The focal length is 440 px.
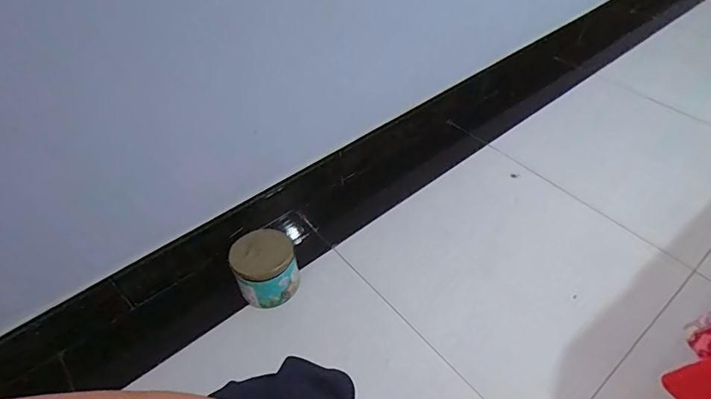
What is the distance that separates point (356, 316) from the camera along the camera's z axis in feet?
3.064

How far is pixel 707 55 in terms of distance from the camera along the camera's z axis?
66.79 inches

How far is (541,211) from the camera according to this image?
44.97 inches

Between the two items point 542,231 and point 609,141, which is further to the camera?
point 609,141

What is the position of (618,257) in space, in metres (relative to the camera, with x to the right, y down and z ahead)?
(0.617, 0.137, 1.020)

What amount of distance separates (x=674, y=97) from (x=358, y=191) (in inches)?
46.82

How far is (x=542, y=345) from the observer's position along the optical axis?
88.9 cm

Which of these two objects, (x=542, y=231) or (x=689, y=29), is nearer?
(x=542, y=231)

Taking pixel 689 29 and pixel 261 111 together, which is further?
pixel 689 29

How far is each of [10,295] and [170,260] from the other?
27.7 cm

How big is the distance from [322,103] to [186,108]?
373 mm

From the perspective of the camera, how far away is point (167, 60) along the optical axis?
553mm

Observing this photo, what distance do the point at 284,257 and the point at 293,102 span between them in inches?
12.90

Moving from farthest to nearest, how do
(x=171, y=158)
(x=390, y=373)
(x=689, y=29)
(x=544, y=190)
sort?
(x=689, y=29) → (x=544, y=190) → (x=390, y=373) → (x=171, y=158)

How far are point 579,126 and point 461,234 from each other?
2.061 ft

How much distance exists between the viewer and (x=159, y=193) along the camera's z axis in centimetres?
80.9

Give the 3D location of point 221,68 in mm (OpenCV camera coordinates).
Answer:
(-209, -204, 680)

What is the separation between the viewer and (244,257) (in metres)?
0.914

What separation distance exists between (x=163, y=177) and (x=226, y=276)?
36.5cm

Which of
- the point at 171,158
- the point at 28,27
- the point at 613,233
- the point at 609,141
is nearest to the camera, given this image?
the point at 28,27

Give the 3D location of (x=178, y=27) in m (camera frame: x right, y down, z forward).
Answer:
(-0.210, -0.205, 0.516)

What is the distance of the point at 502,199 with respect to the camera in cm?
117.2

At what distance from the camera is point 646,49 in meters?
1.720
